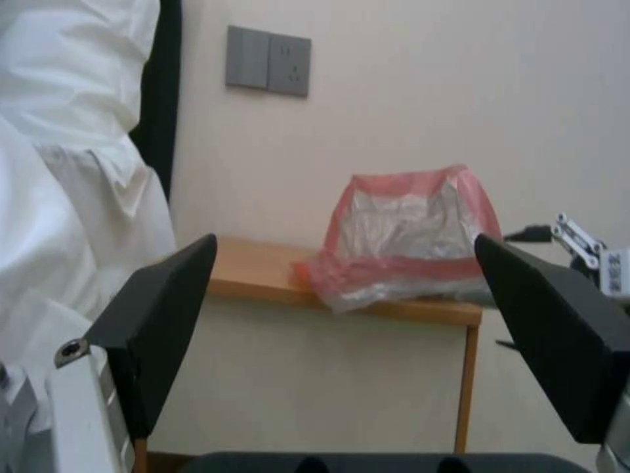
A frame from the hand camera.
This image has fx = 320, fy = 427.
[request] What's the z-distance of pixel (566, 177) from the camera? No need to be exact.
[reply] 72 cm
[request] How far does the camera sit from pixel (336, 305)? No need to be exact.
[reply] 31 cm
[request] Does pixel (82, 158) sit beyond the 30 cm mark from the camera? Reply YES or NO.
[reply] YES
[request] What depth does the camera see pixel (157, 191) at? No need to be exact.
[reply] 60 cm
[request] I need to know: is pixel (373, 190) over 100 cm from the camera? Reply YES or NO.
[reply] NO
